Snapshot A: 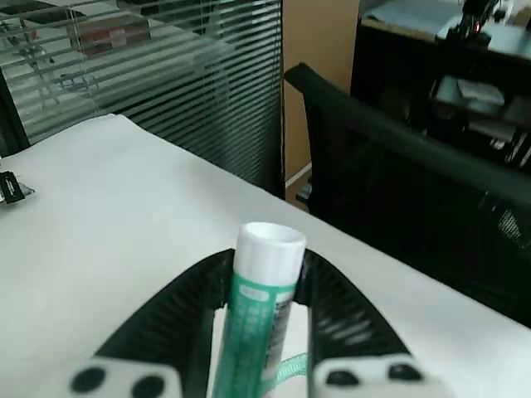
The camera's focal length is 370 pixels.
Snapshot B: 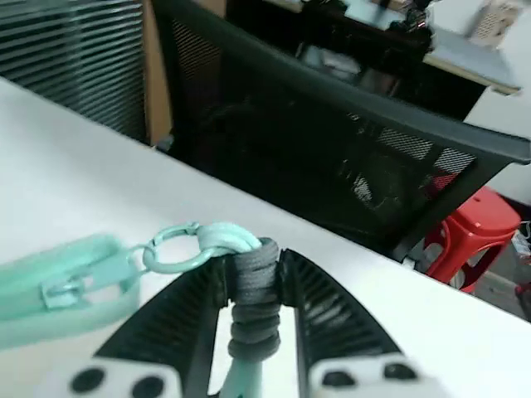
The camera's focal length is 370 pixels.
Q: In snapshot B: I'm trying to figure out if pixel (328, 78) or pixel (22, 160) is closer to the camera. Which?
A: It looks like pixel (328, 78) is nearer.
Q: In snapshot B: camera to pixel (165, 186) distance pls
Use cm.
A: 46.2 cm, roughly.
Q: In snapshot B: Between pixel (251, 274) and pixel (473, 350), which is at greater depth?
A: Pixel (473, 350) lies farther out.
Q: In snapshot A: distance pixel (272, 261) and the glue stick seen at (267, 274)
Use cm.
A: Somewhere around 0.5 cm.
